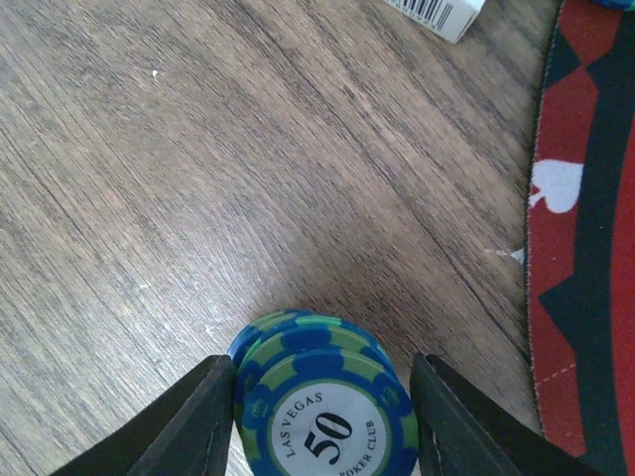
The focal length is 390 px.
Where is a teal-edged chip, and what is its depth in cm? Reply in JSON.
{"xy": [327, 412], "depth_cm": 8.1}
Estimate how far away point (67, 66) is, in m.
0.108
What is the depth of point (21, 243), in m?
0.113
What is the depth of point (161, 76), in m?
0.107
